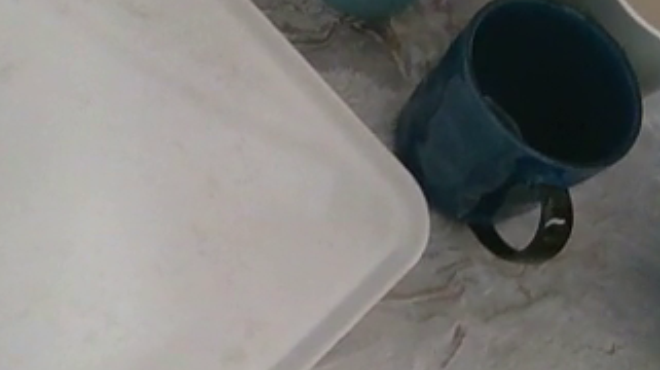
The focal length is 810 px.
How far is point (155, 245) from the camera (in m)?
0.355
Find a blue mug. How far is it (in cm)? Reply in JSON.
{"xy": [531, 103], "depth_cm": 41.6}
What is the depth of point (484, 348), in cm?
38.3
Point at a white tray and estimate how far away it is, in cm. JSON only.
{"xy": [1, 181], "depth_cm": 34.8}
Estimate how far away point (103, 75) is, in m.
0.385
